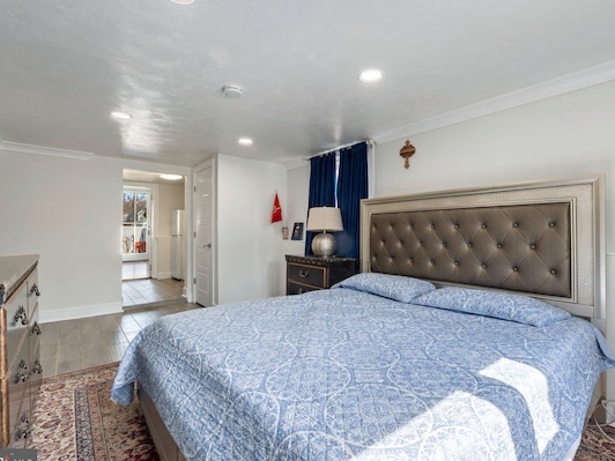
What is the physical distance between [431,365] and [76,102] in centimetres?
308

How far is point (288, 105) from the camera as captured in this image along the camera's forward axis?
8.46 ft

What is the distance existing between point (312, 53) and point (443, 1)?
0.73m

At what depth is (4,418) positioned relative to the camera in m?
1.21

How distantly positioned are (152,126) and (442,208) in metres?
2.80

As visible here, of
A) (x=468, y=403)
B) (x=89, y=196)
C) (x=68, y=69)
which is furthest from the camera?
(x=89, y=196)

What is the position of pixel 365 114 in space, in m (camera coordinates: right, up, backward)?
(0.52, 1.01, -2.73)

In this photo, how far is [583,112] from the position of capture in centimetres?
194

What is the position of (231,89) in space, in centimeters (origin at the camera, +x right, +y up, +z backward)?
(-53, 100, -229)

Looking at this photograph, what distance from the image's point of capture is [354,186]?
3525mm

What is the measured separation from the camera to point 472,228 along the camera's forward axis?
7.62 ft

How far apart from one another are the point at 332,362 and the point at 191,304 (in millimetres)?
4417

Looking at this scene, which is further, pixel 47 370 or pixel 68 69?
pixel 47 370

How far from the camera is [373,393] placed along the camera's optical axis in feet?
3.13

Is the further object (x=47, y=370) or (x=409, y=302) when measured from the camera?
(x=47, y=370)

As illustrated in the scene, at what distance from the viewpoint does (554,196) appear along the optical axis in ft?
6.35

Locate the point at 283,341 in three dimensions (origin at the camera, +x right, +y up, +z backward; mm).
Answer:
(-99, -491, -1428)

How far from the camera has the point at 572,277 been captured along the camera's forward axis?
1.84 m

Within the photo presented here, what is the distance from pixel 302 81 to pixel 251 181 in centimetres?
263

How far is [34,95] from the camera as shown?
250 cm

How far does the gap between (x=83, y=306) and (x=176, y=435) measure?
4.11 meters

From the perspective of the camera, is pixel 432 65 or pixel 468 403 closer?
pixel 468 403

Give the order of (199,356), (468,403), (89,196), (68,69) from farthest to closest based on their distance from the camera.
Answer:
(89,196), (68,69), (199,356), (468,403)
